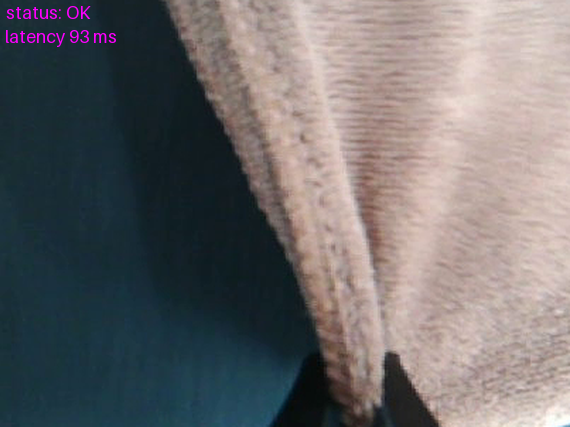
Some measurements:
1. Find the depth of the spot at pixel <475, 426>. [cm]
13.2
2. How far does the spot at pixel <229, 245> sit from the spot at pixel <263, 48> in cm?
3.3
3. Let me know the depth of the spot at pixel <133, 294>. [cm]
11.7
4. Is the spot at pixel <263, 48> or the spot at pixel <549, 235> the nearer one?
spot at pixel <263, 48>
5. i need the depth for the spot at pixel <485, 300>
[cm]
13.0
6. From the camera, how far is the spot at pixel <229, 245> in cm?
12.0
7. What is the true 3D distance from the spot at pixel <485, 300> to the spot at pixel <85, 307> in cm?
7.1
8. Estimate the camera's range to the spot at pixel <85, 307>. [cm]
11.6
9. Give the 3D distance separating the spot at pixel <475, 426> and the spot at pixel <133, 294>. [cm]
6.9
